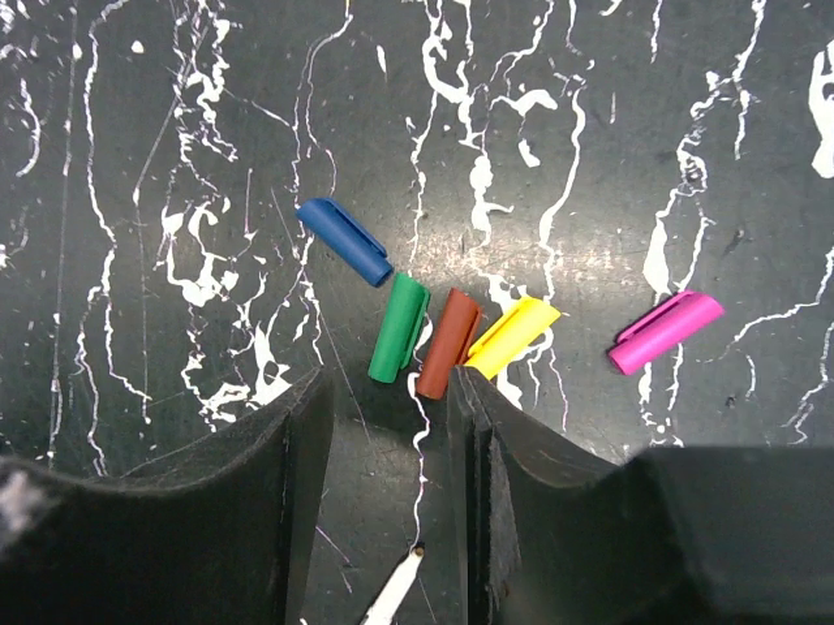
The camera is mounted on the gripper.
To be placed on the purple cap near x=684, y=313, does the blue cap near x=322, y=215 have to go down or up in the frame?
down
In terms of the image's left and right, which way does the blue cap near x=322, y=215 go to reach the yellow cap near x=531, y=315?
right
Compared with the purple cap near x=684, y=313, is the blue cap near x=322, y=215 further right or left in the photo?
left
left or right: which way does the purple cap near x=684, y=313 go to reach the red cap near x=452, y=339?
left
